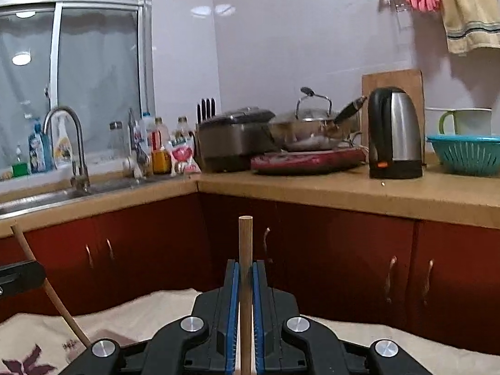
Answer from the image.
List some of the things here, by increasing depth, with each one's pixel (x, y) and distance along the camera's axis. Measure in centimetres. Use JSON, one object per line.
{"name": "electric kettle", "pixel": [396, 143], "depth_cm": 60.1}
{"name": "wooden cutting board", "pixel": [410, 81], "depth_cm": 83.7}
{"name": "metal faucet", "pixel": [81, 182], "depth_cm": 107.7}

